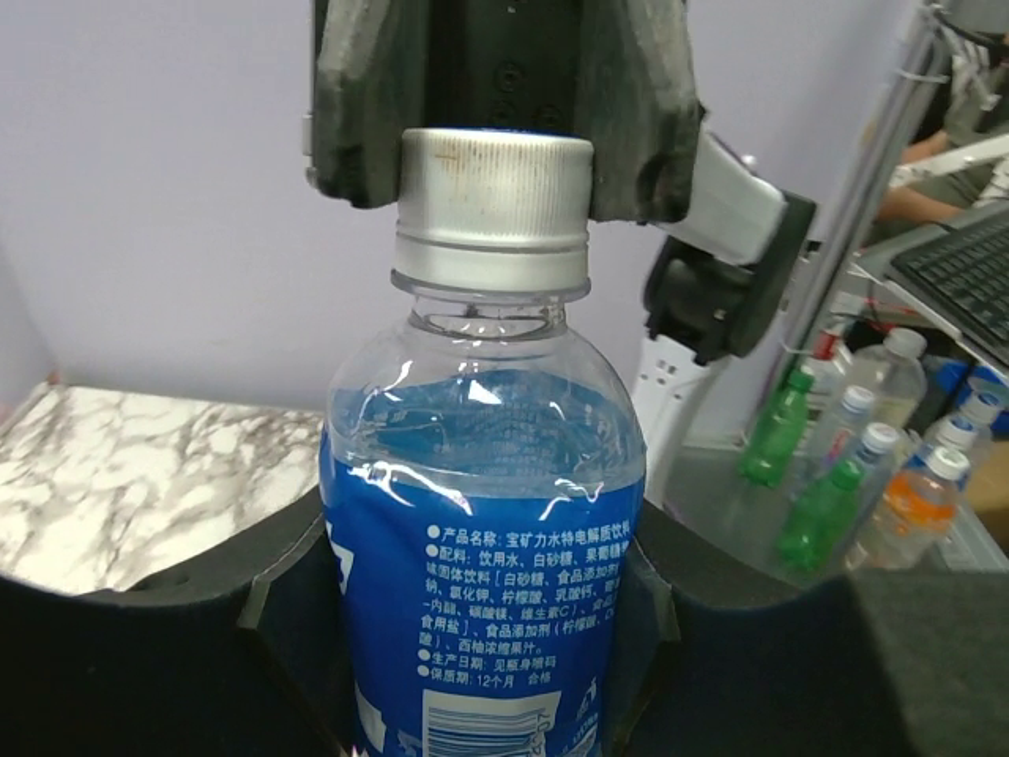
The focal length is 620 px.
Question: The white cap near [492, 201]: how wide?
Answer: approximately 0.027 meters

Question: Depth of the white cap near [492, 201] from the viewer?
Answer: approximately 0.083 meters

